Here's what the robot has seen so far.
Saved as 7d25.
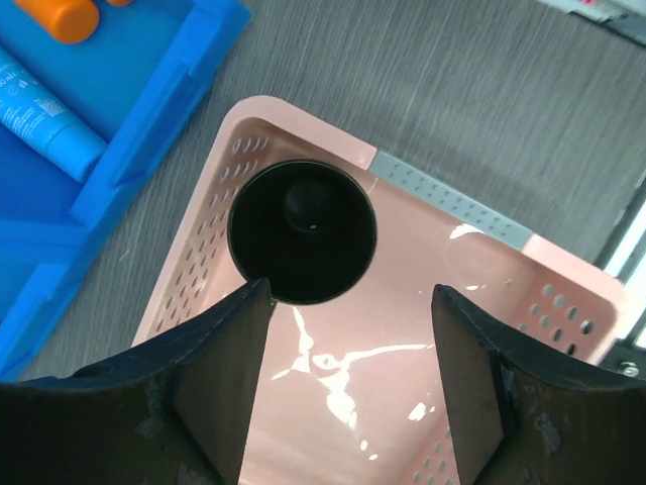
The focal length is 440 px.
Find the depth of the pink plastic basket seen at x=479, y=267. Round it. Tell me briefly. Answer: Depth: 28 cm.
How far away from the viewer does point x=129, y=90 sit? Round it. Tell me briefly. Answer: 27 cm.
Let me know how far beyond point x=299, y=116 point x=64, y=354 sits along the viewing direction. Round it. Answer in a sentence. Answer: Point x=64, y=354 is farther by 15 cm.
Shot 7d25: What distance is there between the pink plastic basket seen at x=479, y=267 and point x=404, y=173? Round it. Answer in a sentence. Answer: The distance is about 12 cm.
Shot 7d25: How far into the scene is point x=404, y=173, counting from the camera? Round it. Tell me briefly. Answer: About 19 cm.
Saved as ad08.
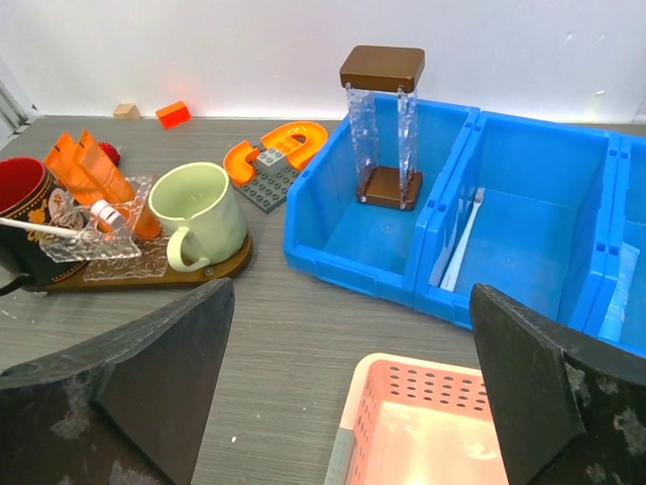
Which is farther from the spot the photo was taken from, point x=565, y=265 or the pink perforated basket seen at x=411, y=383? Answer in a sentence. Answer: It's point x=565, y=265.
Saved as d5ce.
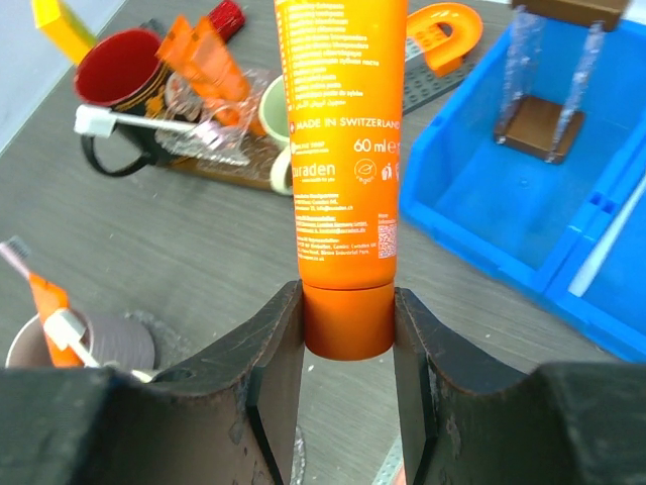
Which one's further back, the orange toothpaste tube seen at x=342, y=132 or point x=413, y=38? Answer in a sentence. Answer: Point x=413, y=38 is the more distant one.
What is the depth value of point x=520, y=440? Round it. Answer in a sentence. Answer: I'd say 4 cm.
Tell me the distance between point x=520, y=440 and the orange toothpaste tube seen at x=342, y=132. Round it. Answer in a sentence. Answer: It comes to 9 cm.
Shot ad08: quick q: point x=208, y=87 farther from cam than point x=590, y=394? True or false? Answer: true
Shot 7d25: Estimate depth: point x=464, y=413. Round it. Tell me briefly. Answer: Close to 10 cm.
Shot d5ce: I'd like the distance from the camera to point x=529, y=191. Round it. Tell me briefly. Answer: Somewhere near 44 cm.
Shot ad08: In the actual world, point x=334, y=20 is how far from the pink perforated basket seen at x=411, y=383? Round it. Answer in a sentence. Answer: It comes to 52 cm.
